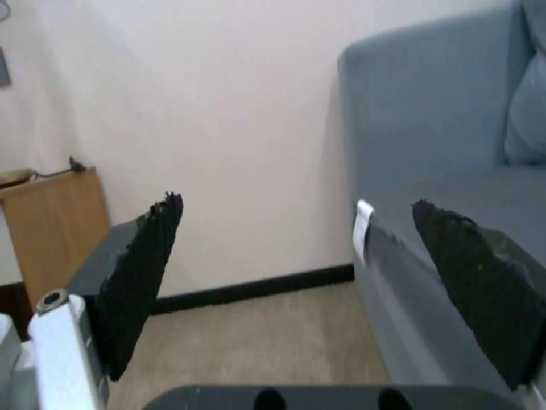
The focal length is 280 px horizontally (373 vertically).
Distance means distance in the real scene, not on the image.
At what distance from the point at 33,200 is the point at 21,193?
0.031 metres

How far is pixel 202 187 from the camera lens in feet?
3.098

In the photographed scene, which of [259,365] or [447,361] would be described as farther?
[259,365]

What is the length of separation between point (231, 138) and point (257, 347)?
1.614 ft

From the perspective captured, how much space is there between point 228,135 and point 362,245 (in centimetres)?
53.5

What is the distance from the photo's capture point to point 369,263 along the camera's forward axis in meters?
0.545

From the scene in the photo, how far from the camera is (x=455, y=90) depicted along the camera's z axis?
68.7 centimetres

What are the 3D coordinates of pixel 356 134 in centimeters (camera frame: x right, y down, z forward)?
(22.4, -14.7, 74.8)

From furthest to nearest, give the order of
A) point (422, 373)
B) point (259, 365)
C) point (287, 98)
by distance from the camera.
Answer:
point (287, 98), point (259, 365), point (422, 373)

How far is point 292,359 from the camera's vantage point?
72.6cm

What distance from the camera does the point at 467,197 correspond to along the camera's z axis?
1.616 feet

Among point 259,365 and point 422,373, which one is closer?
point 422,373

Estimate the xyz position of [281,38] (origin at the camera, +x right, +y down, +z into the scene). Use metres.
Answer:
(0.023, -0.387, 0.847)

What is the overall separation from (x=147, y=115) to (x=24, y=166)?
0.469 meters

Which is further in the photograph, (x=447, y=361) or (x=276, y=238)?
(x=276, y=238)

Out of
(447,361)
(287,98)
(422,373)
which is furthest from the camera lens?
(287,98)

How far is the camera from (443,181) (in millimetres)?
636

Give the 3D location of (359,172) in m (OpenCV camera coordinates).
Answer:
(0.234, -0.070, 0.754)

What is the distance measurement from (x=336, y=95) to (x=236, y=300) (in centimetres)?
62.9

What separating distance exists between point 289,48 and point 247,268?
564mm

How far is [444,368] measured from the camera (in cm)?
29.7

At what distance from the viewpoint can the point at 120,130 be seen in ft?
3.026

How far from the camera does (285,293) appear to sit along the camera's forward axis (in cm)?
98.9
